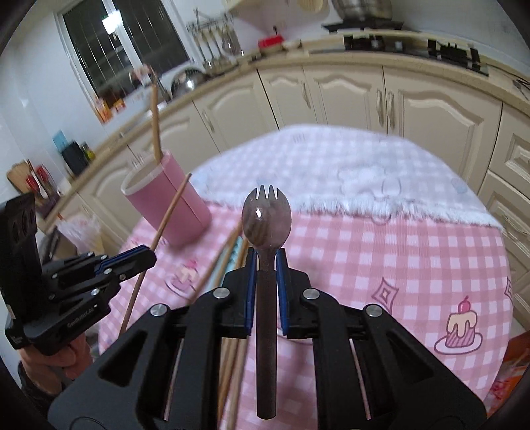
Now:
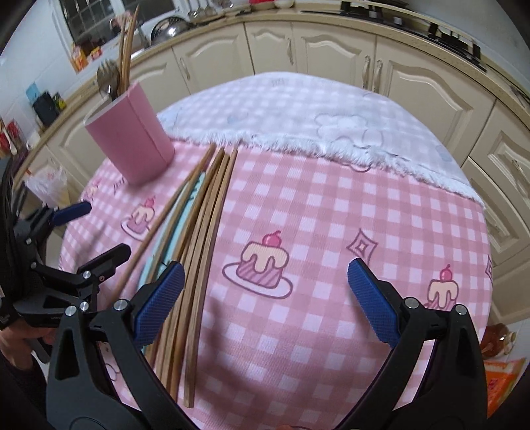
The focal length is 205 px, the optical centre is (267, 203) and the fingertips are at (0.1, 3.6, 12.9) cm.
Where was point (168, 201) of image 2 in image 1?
[209, 263]
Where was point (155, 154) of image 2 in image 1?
[193, 219]
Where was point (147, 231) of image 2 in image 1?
[192, 290]
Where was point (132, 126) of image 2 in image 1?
[169, 196]
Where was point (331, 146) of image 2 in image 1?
[353, 202]
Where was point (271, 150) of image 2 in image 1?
[299, 213]
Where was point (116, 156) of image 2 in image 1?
[156, 221]
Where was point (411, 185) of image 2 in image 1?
[429, 228]
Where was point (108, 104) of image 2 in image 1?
[144, 175]
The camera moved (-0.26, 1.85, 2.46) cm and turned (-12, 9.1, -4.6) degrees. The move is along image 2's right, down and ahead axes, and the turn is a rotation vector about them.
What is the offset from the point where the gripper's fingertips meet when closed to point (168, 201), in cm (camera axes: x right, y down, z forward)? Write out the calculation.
In image 1: (209, 263)
Lens distortion: too large to triangulate
Depth ~ 20.0 cm
Right of the camera ~ -10.5 cm
Down from the camera ~ -0.3 cm
Offset = (right, down, depth) - fingertips = (-10.5, -0.3, 20.0) - (0.1, 3.6, 12.9) = (-10.6, -3.9, 7.1) cm
If I closed now, would that point be between the fingertips? no
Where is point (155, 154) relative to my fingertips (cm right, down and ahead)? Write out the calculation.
In image 1: (193, 219)
Lens distortion: too large to triangulate
Depth ~ 21.0 cm
Right of the camera ~ -13.1 cm
Down from the camera ~ -5.8 cm
Offset = (right, down, depth) - fingertips = (-13.1, -5.8, 21.0) - (0.1, 3.6, 12.9) = (-13.2, -9.4, 8.1) cm
If I closed now, would that point be between the fingertips? no
